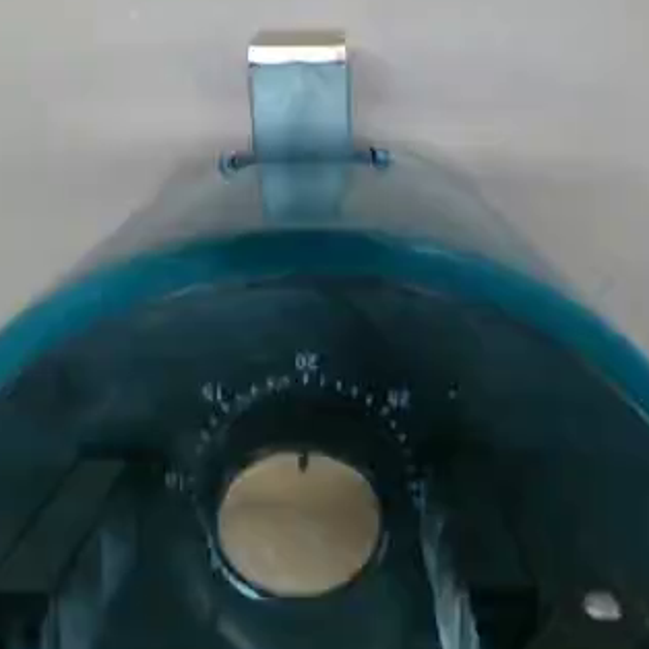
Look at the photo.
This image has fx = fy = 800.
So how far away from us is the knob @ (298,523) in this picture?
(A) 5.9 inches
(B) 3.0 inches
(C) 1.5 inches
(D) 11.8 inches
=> A
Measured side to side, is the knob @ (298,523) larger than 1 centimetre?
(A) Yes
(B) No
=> A
